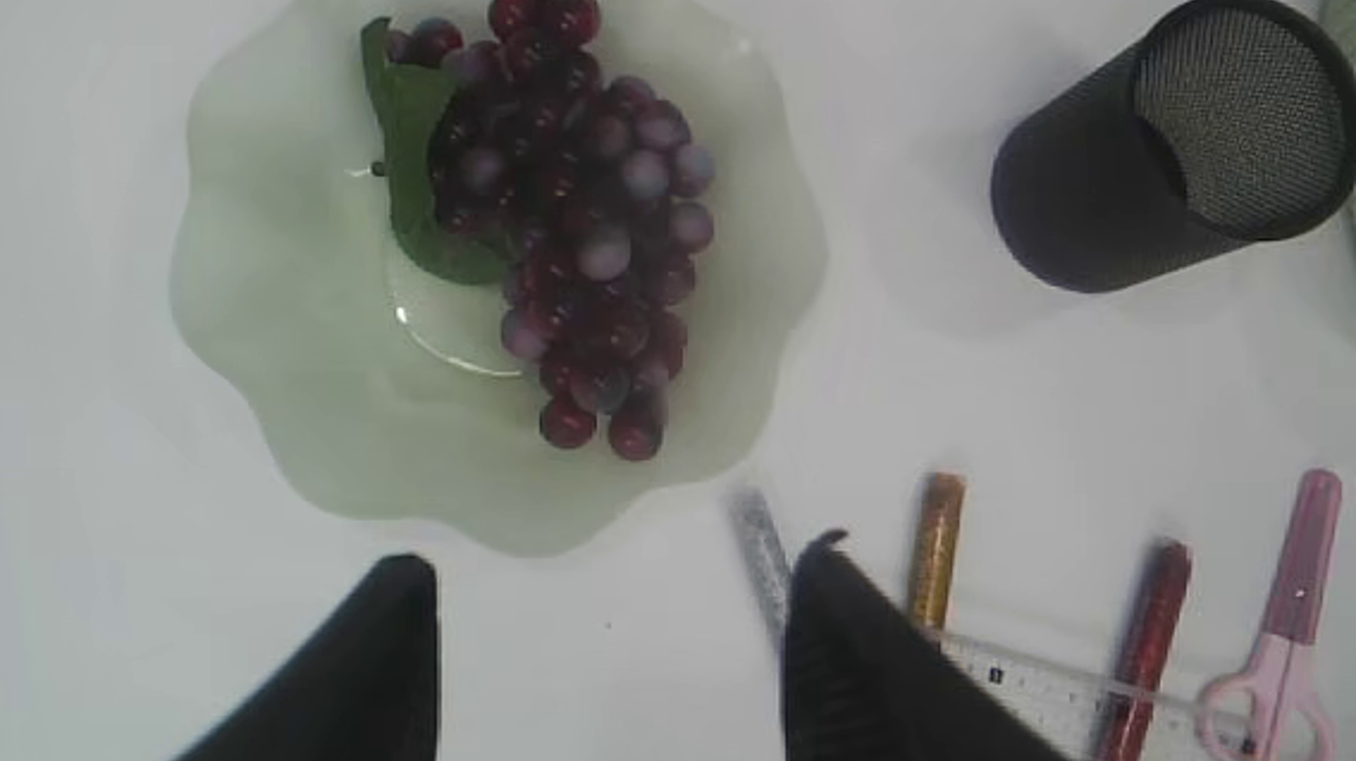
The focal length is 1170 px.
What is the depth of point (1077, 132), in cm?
40.7
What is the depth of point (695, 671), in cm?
43.0
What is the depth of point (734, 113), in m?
0.412
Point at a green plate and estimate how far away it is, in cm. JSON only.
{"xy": [256, 318], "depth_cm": 39.8}
